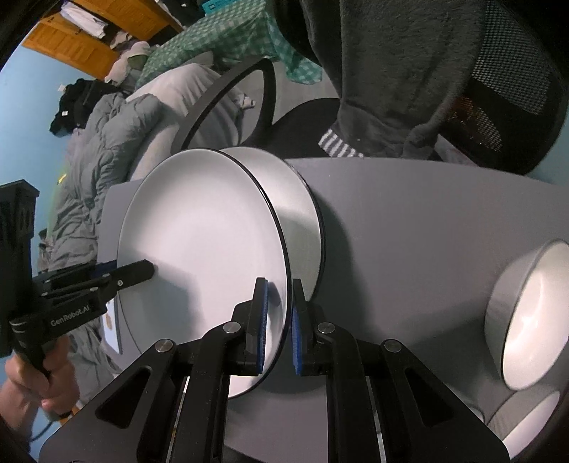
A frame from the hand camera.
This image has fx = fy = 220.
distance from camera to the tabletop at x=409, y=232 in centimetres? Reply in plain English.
The distance from the camera to the tabletop at x=409, y=232 is 14.6 centimeters.
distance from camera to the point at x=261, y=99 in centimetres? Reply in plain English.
The distance from the camera to the point at x=261, y=99 is 103.1 centimeters.
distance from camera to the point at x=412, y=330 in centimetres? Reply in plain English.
The distance from the camera to the point at x=412, y=330 is 13.6 centimeters.
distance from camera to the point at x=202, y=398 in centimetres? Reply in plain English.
The distance from the camera to the point at x=202, y=398 is 4.4 centimeters.
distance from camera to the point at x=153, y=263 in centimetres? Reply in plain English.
The distance from the camera to the point at x=153, y=263 is 16.7 centimeters.
